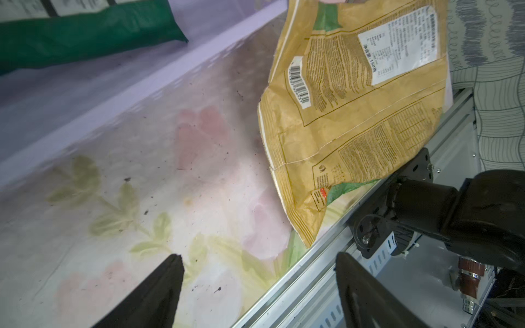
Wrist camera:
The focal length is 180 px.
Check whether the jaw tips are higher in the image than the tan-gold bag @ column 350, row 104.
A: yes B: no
B: no
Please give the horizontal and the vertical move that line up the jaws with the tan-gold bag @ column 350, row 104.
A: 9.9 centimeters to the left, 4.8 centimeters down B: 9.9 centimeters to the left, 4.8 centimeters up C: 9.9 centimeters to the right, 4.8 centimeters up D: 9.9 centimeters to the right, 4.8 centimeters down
C: 9.9 centimeters to the right, 4.8 centimeters up
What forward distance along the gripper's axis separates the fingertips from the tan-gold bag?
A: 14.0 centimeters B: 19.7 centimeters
A: 14.0 centimeters
